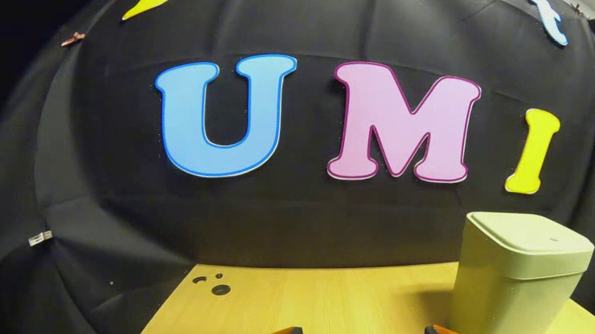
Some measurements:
Determine whether the pale wooden tabletop at 343,315 is located at a distance greater than 60 cm from the camera.
[A] No [B] Yes
Answer: [A]
If I'm looking through this camera, how far away is the garbage bin at 517,279?
[A] 21 cm [B] 84 cm [C] 166 cm [D] 42 cm
Answer: [A]
Am I right that the spot at pixel 501,48 is closer to the camera than the lid at 527,234, or not?
[A] Yes [B] No
Answer: [B]
In terms of depth, which comes first from the camera: the spot at pixel 550,291 or the spot at pixel 479,119?
[A] the spot at pixel 550,291 [B] the spot at pixel 479,119
Answer: [A]
Tell me how far into the scene the spot at pixel 499,317 sits, measured from the camera.
[A] 23 cm [B] 41 cm
Answer: [A]
